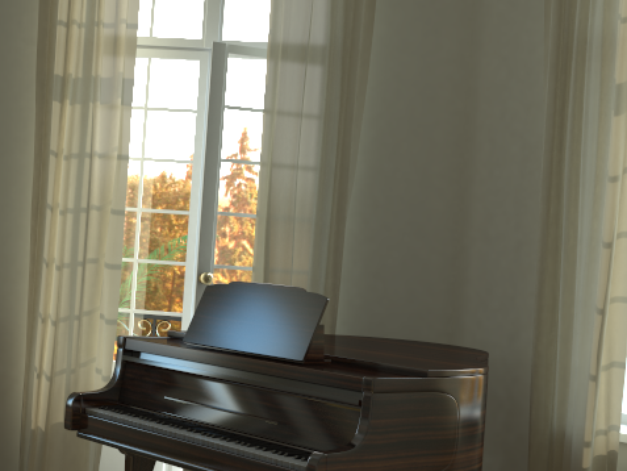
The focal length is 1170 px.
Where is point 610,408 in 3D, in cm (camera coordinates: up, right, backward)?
(-77, 132, -541)

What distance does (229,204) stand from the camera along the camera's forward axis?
250 inches

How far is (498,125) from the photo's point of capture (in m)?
6.14

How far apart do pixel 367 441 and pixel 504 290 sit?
2236mm

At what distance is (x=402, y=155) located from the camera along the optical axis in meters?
6.29

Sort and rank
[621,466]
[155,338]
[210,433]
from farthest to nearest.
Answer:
[621,466], [155,338], [210,433]

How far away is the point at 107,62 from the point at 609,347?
9.44 ft

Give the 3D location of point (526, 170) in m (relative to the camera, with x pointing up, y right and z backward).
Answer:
(0.33, 1.05, -6.00)

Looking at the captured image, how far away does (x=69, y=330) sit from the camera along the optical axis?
6.09 m

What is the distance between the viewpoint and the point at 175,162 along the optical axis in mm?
6593

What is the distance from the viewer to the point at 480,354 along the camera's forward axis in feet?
17.3

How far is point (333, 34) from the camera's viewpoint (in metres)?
6.13

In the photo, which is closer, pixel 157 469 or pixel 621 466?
pixel 621 466

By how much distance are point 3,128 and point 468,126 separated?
2.51m

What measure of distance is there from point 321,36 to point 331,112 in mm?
408

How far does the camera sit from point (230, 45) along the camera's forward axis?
6.33 m

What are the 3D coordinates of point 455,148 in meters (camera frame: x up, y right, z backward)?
(0.46, 0.74, -6.29)

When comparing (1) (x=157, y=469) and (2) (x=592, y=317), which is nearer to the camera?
(2) (x=592, y=317)

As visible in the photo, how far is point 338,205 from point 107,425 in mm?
1885

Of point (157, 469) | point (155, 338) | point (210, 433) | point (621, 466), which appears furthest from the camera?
point (157, 469)

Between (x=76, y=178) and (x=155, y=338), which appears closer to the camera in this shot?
(x=155, y=338)

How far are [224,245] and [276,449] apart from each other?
2.26 metres

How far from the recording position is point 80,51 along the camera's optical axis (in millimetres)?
6106
